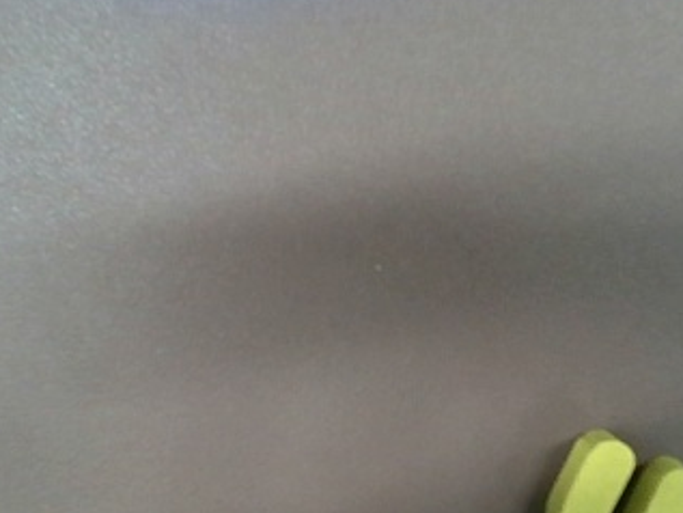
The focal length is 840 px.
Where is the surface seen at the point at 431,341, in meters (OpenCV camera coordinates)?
(0.016, 0.016, 0.151)

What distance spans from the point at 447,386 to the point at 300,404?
1.06 inches

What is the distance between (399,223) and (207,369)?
43 mm

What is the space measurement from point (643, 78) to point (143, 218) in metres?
0.090

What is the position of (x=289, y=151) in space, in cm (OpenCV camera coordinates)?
(-0.9, -1.8, 14.7)

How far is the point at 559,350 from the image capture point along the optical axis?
0.497 ft

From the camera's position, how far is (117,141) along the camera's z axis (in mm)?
146

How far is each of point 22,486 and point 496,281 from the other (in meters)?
0.095

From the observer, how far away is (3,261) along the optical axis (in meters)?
0.147

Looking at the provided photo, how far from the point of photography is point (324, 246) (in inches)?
5.86

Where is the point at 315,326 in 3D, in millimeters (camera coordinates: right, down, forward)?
(-5, 13, 150)

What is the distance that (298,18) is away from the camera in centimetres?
14.6

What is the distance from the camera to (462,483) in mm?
153

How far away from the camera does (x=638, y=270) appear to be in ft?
0.496

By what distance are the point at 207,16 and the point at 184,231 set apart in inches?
1.44

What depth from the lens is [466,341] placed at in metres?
0.151

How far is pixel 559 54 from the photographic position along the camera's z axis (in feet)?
0.486

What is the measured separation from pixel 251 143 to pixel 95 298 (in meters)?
0.039
